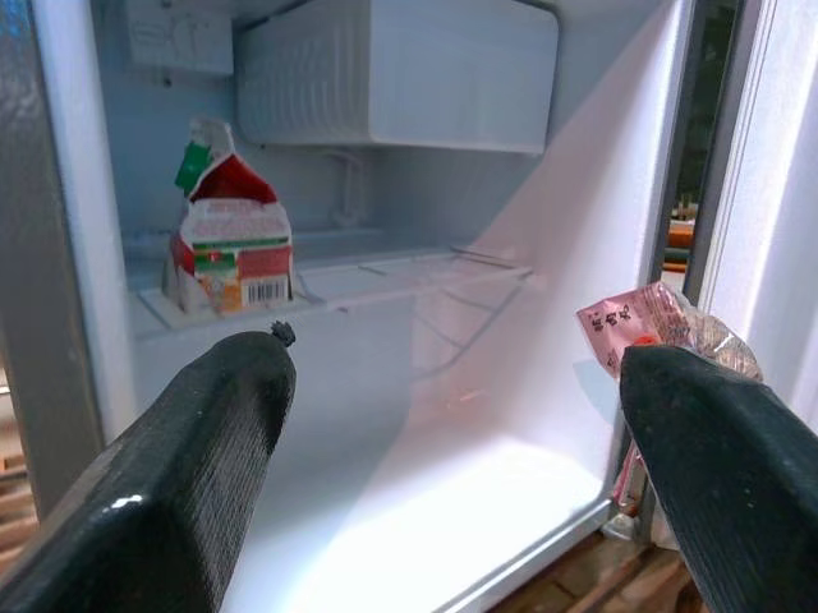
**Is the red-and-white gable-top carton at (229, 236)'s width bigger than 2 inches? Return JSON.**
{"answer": true}

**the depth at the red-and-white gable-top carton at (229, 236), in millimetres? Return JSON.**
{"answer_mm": 325}

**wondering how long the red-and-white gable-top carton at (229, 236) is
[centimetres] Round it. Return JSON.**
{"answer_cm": 11}

